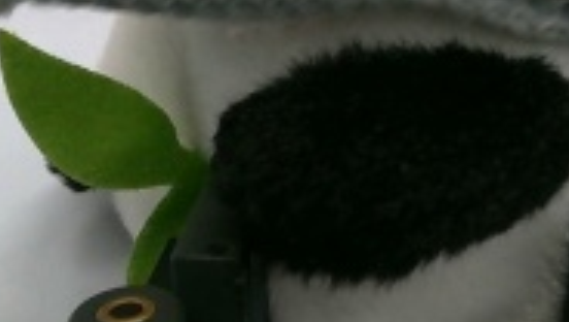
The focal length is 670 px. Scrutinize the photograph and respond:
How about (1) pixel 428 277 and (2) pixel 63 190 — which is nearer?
(1) pixel 428 277

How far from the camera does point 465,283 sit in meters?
0.083

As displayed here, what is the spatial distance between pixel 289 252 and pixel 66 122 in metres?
0.040

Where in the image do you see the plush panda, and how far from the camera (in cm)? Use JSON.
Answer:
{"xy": [419, 196], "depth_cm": 9.1}

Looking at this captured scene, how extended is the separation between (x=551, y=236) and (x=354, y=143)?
0.091ft

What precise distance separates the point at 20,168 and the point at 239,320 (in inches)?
4.95

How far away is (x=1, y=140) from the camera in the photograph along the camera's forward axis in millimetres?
187

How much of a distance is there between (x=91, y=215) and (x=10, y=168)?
2.5 cm

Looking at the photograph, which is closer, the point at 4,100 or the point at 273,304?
the point at 273,304

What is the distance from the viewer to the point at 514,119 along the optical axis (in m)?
0.086

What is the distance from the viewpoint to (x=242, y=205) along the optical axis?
83 mm

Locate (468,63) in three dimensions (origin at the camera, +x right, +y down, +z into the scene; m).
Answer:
(0.025, -0.013, 0.090)

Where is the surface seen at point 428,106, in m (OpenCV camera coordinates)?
(0.020, -0.008, 0.092)

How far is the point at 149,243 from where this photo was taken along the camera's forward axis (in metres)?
0.106

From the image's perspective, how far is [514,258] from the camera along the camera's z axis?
8.2 cm

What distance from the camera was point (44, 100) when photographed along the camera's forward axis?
98mm

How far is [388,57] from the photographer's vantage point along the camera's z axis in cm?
9.2
